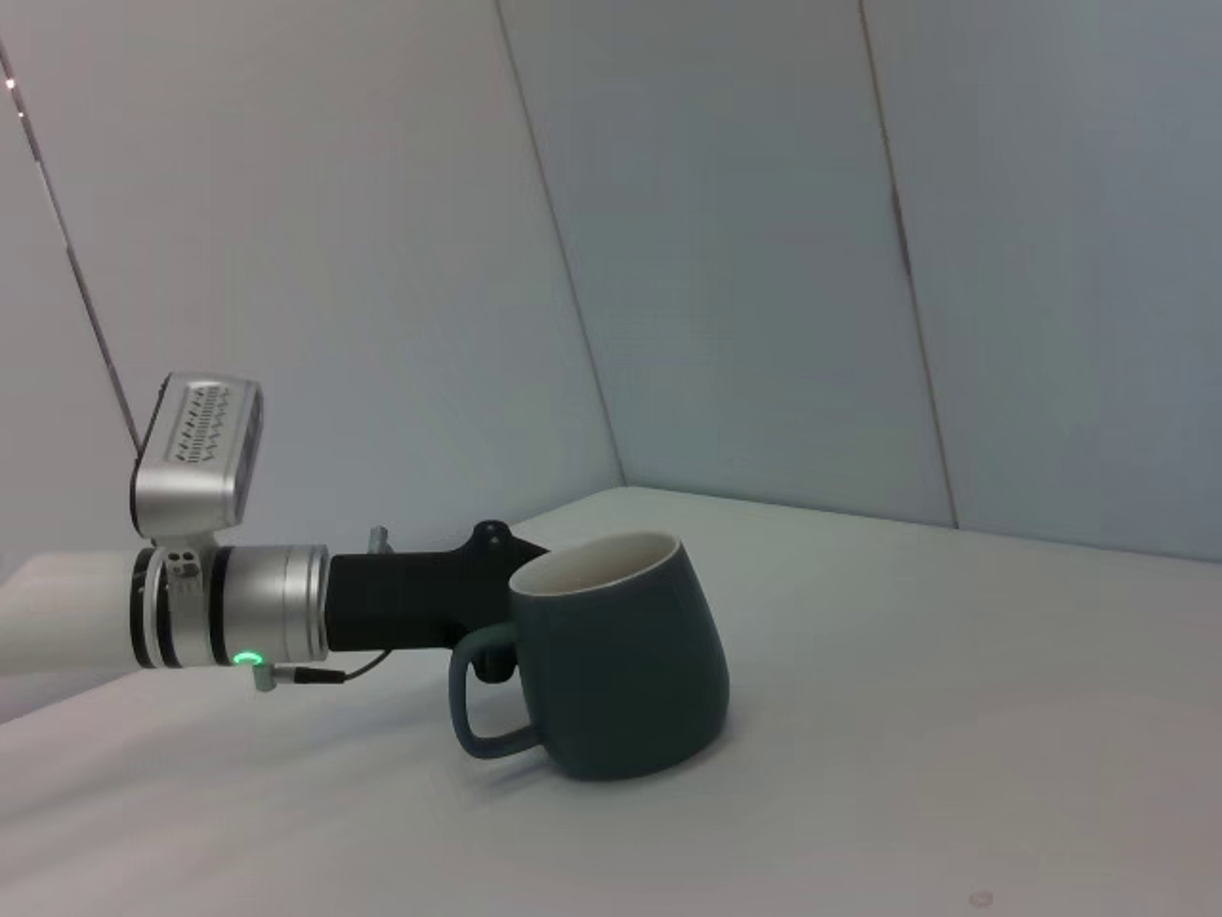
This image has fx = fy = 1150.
Give the depth of the cup relative to the camera.
a. 1088 millimetres
b. 333 millimetres
c. 494 millimetres
d. 734 millimetres
=> c.
Width of the cup please.
a. 266 millimetres
b. 128 millimetres
=> b.
